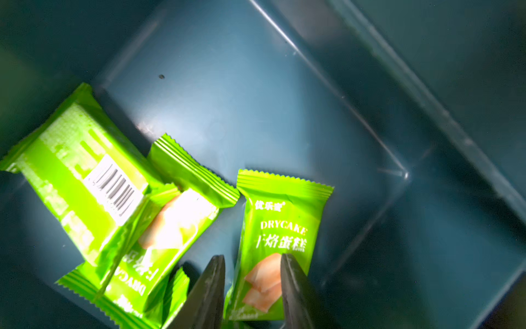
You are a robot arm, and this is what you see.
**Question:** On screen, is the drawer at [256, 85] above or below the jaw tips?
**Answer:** above

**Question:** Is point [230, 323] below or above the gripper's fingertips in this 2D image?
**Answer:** below

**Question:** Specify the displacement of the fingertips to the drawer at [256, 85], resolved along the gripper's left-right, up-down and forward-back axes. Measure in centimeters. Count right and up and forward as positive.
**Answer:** (-0.1, 7.7, 6.0)

